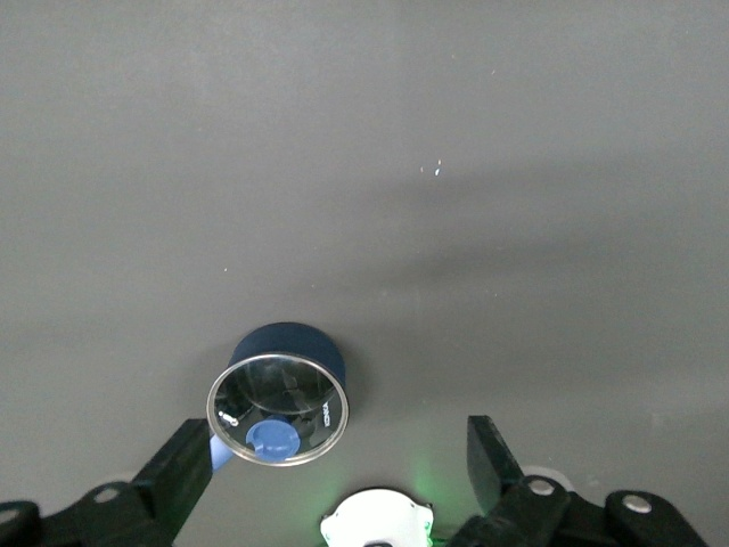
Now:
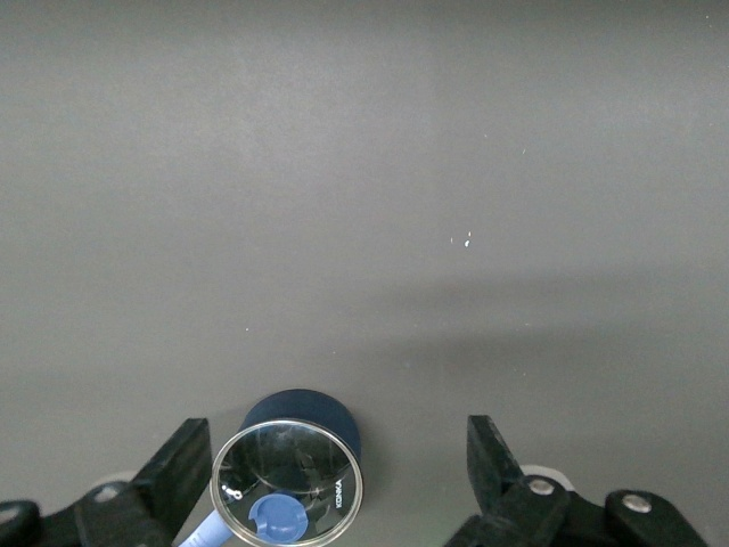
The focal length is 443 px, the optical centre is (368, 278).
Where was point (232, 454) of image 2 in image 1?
[226, 386]
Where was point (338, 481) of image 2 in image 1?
[325, 403]
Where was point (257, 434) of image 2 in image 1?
[247, 369]
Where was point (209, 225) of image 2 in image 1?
[173, 167]
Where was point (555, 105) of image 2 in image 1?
[526, 17]
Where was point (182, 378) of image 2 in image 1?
[168, 320]
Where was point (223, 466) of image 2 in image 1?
[218, 396]
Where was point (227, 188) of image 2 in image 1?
[186, 128]
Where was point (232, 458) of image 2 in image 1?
[226, 389]
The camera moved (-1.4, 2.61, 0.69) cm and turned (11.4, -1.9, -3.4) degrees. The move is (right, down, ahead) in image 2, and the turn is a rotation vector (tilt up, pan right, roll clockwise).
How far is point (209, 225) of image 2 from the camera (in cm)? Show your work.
Match in image 1: (173, 167)
Lens distortion: small
Corrected for the turn = (173, 167) rotated by (-11.4, 1.9, 3.4) degrees = (200, 248)
Parallax in y = 248 − 225 = 23 px
Pixels from centre = 248 − 278 = -30 px
Depth = (focal length × move down − pixels from centre × move ahead) ÷ parallax = (443 × 2.61 − (-30) × 0.69) ÷ 23 = (1156.23 − (-20.7)) ÷ 23 = 1176.93 ÷ 23 = 51.2 cm
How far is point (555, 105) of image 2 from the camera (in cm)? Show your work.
Match in image 1: (526, 17)
Lens distortion: small
Corrected for the turn = (526, 17) rotated by (-11.4, 1.9, 3.4) degrees = (540, 131)
Parallax in y = 131 − 105 = 26 px
Pixels from centre = 131 − 278 = -147 px
Depth = (focal length × move down − pixels from centre × move ahead) ÷ parallax = (443 × 2.61 − (-147) × 0.69) ÷ 26 = (1156.23 − (-101.43)) ÷ 26 = 1257.66 ÷ 26 = 48.4 cm
